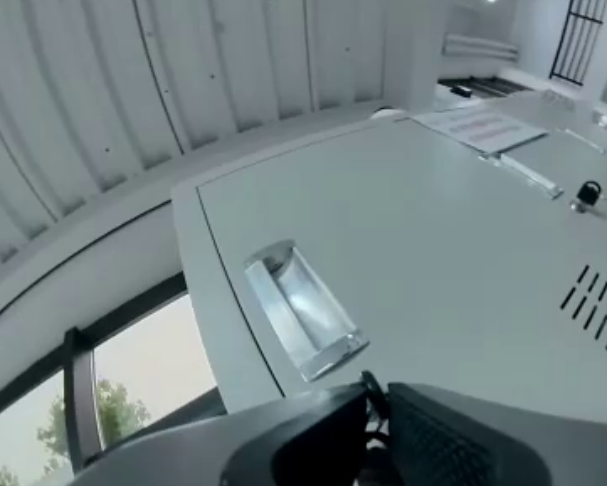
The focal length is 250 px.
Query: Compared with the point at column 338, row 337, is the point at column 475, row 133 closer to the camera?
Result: Nope
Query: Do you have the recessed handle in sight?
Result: Yep
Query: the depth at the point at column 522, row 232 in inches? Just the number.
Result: 6.6
